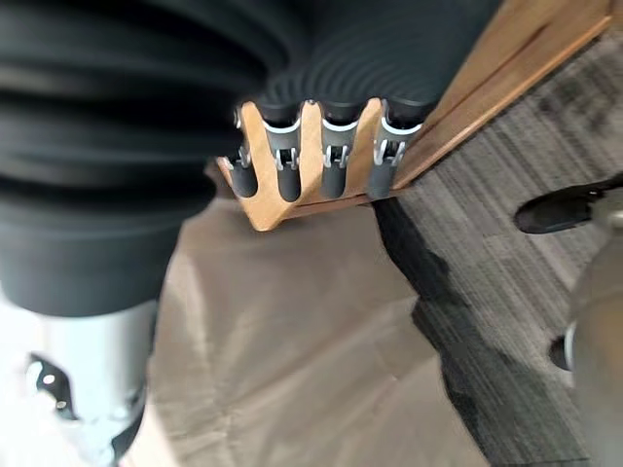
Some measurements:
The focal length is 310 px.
Estimate how far from the lens pixel [328, 310] is. Give it in millimetres.
about 460 millimetres
Tell me how far into the scene pixel [561, 344] sits, measured from the camera. Give it in millimetres.
about 557 millimetres
Determine whether pixel [356, 373] is located at a distance greater than 550 millimetres from the camera. Yes or no?
no
I need to know: is pixel [186, 374] over 760 millimetres from the camera? Yes or no?
no
Depth difference? pixel [608, 159] vs. pixel [327, 39]. Give it in millimetres.
about 422 millimetres
